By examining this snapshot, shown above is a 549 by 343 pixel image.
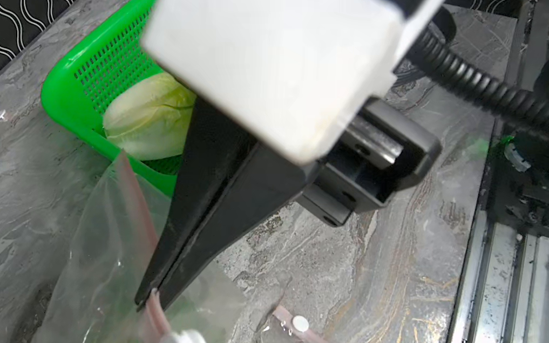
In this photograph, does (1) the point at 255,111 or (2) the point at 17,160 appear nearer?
(1) the point at 255,111

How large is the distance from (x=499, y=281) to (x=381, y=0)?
16.74 inches

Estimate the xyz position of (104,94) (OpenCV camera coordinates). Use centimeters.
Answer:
(-23.6, -9.9, 47.9)

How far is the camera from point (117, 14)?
1.557ft

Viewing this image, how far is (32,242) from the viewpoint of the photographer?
1.269 ft

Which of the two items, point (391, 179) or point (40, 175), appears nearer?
point (391, 179)

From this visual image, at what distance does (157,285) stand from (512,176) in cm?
45.8

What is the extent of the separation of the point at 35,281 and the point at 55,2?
0.54 meters

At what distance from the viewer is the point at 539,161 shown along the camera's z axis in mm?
461

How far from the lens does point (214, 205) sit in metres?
0.12

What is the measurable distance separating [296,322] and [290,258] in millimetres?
67

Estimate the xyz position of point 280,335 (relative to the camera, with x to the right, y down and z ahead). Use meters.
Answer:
(0.005, 0.154, 0.355)

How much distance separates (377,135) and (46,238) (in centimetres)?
41.6

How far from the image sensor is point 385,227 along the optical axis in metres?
0.43

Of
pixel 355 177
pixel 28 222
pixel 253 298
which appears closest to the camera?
pixel 355 177

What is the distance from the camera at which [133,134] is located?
0.41m

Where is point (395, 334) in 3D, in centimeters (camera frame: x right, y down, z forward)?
(11.5, 15.0, 36.7)

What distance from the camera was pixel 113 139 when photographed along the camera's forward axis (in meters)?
0.41

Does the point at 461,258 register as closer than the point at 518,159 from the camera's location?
Yes

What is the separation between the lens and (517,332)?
1.239 feet

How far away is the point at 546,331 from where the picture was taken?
0.38m

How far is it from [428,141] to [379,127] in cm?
1.5

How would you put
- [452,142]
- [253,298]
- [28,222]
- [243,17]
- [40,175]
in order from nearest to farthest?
[243,17]
[253,298]
[28,222]
[40,175]
[452,142]
